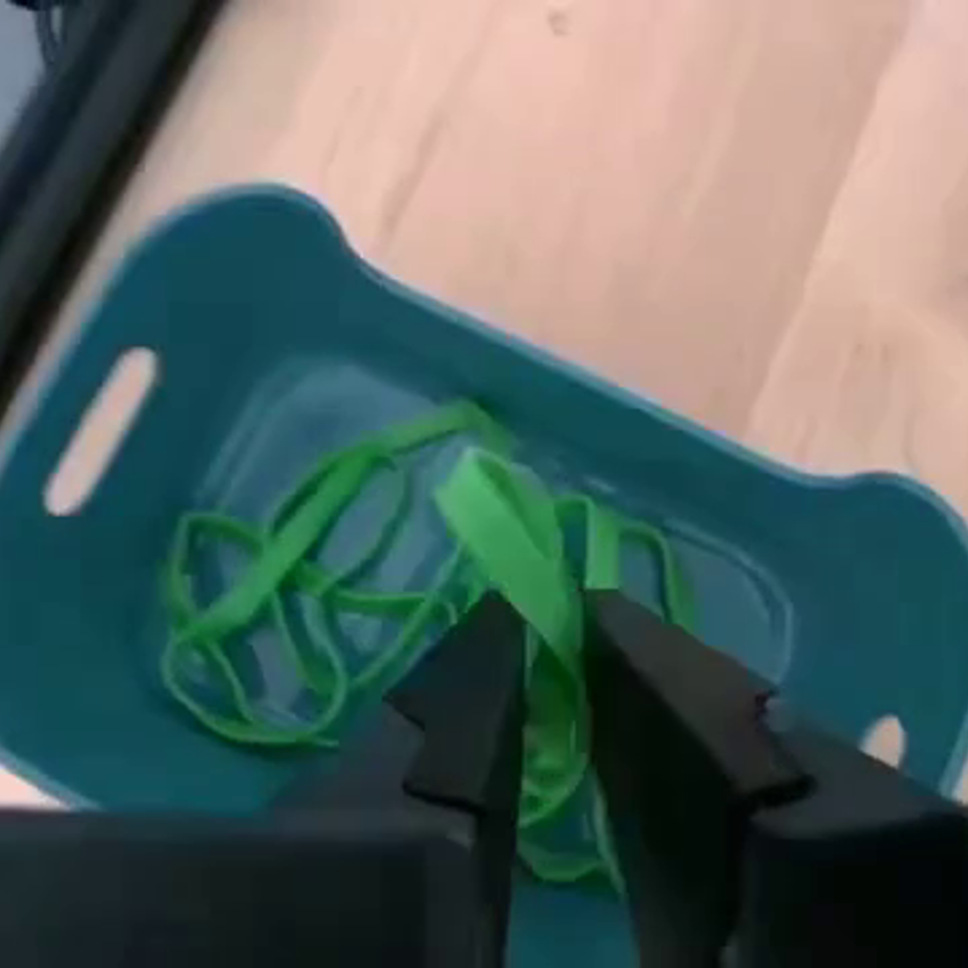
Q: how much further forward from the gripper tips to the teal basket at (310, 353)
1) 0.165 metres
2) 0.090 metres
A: 2
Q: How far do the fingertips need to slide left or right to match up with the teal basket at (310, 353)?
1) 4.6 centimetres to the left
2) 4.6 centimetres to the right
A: 1
